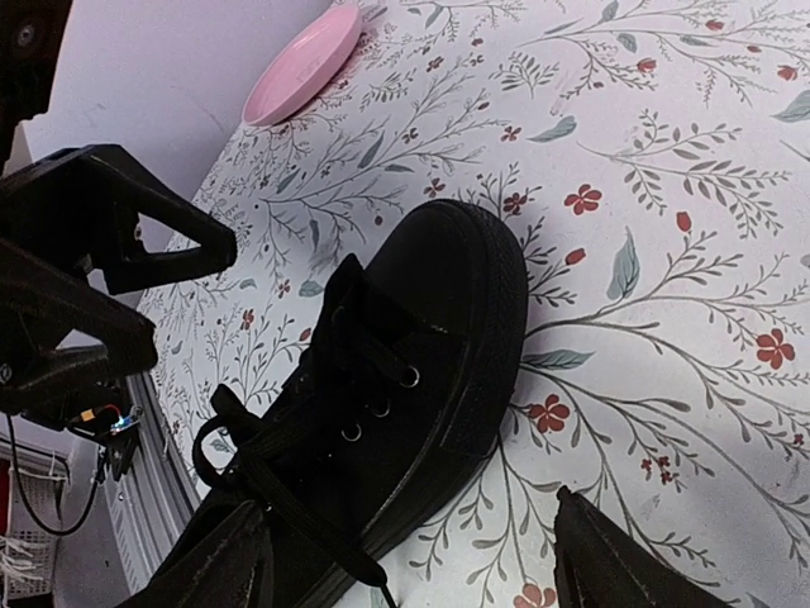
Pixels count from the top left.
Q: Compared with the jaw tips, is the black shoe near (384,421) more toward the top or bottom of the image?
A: The black shoe near (384,421) is closer to the top edge than the jaw tips.
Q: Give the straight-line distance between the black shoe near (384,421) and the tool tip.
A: The distance separating the black shoe near (384,421) from the fingertips is 6.4 centimeters.
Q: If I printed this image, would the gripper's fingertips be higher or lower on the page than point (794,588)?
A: In the image, the gripper's fingertips appear higher than point (794,588).
